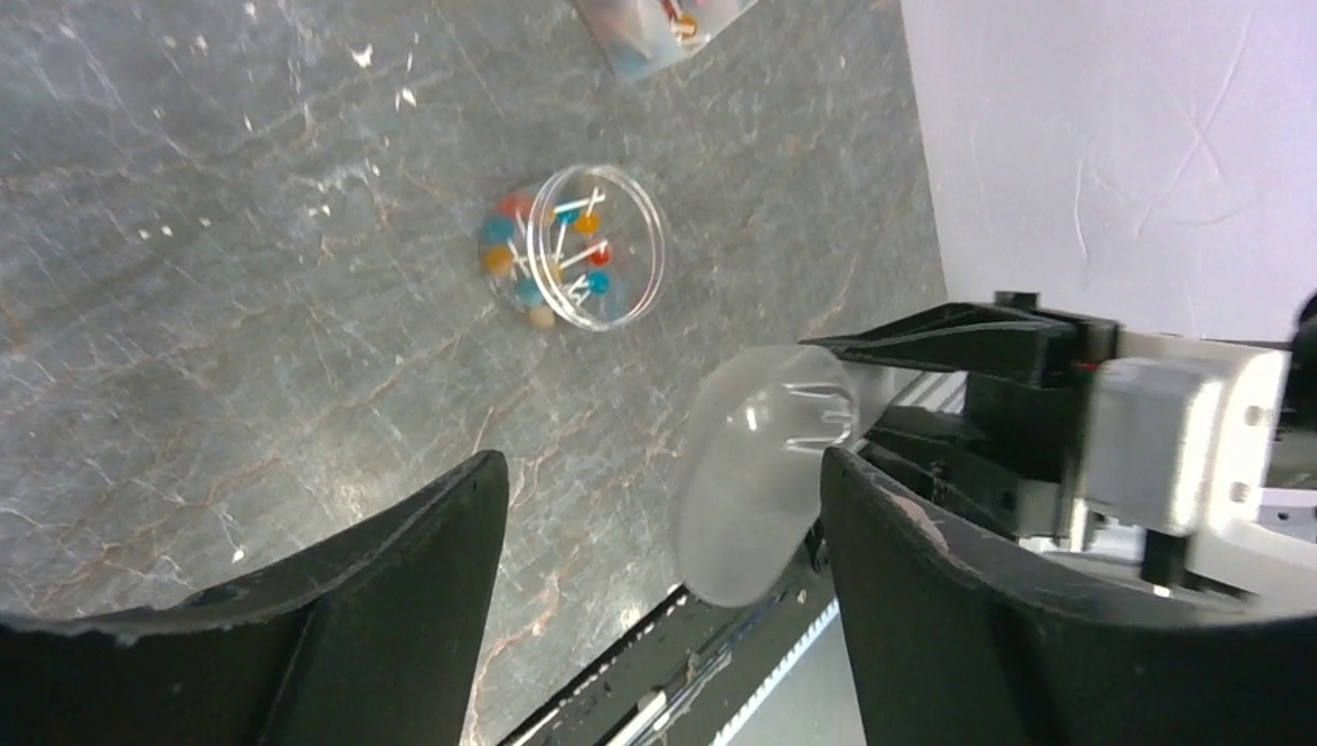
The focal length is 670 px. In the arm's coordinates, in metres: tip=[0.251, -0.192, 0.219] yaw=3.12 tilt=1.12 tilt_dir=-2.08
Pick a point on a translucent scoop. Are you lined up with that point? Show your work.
Translucent scoop: pixel (775, 411)
Spot straight below the gripper: (335, 431)
Error right in the image ~ 0.077 m
Error up in the image ~ 0.010 m
Image right, in the arm's axes = (cos(yaw), sin(yaw)) = (cos(3.12), sin(3.12)) = (-1.000, 0.022)
Image up, in the arm's axes = (-sin(yaw), cos(yaw)) = (-0.022, -1.000)
Move = error right * image right + error up * image up = 0.077 * (-1.000, 0.022) + 0.010 * (-0.022, -1.000) = (-0.077, -0.008) m
Target = tip + move = (0.251, -0.192) + (-0.077, -0.008) = (0.174, -0.200) m
Length of the move = sqrt((-0.077)**2 + (-0.008)**2) = 0.077 m
Lined up (within 0.02 m)? 0.077 >= 0.02, so no
